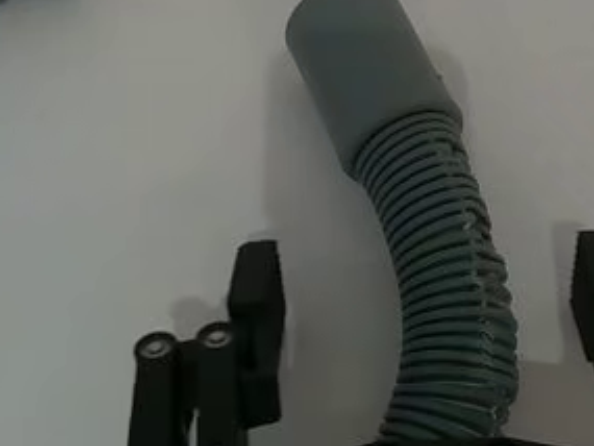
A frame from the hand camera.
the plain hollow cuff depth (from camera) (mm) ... 167
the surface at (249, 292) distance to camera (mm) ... 162
